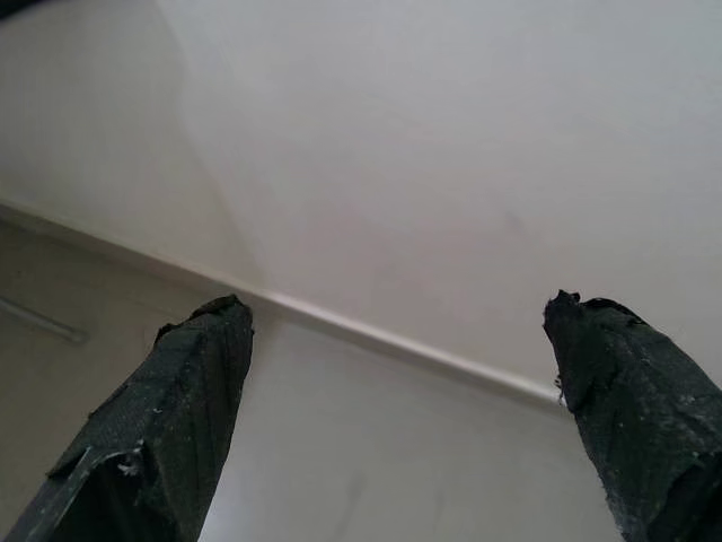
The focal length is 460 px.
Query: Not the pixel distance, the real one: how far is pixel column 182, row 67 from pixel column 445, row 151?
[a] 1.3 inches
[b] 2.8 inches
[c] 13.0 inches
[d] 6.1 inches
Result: [c]
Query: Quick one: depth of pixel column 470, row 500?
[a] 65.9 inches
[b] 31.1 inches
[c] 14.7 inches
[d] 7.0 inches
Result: [b]
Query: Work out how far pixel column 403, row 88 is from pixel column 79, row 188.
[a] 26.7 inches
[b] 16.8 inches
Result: [a]
